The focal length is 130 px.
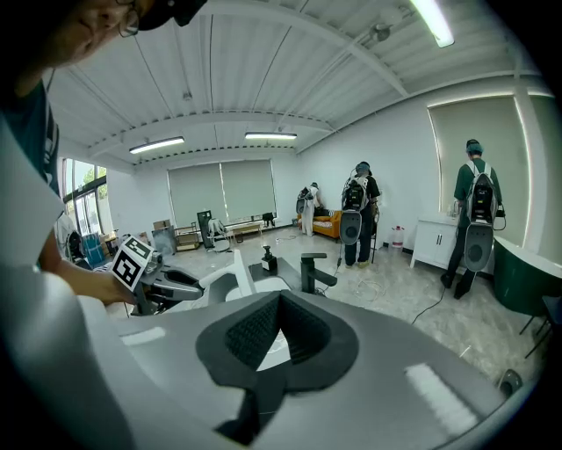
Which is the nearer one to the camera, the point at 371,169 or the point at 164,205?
the point at 371,169

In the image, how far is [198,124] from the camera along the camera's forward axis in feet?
6.192

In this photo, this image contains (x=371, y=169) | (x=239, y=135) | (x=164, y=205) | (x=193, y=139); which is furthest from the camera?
(x=164, y=205)

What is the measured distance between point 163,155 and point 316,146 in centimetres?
479.2

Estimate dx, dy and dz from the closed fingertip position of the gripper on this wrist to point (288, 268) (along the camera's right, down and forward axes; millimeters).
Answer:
(56, 216, 688)

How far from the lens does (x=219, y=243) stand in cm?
334.6

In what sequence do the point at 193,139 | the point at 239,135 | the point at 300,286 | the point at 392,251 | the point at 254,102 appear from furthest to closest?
the point at 239,135, the point at 193,139, the point at 392,251, the point at 254,102, the point at 300,286

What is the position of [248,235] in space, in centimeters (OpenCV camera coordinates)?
(-113.2, 39.4, 456.5)

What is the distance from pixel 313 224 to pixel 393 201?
2066mm

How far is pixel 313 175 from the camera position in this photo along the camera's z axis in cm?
432.0

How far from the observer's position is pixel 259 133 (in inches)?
98.50

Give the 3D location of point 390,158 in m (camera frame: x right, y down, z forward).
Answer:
(2.133, -1.284, 1.990)

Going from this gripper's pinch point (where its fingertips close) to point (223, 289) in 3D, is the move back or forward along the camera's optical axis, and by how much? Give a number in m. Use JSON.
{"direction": "forward", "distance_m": 0.541}

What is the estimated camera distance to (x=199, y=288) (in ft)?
0.827

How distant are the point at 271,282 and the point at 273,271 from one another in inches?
4.11

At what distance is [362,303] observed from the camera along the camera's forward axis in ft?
4.084

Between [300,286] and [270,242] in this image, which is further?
[270,242]

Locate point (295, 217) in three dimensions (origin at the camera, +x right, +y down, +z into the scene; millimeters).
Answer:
(602, -288, 5276)

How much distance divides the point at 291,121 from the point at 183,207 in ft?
13.513

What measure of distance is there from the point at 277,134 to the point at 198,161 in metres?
2.816

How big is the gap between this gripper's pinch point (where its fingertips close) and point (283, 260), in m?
0.809

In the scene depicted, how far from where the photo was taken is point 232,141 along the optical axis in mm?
3442

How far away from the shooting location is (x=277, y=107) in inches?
83.21

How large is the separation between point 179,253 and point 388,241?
5.477m

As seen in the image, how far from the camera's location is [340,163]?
3.172 meters

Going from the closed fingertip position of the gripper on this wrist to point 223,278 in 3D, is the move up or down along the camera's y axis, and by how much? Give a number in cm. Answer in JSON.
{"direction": "down", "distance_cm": 27.5}
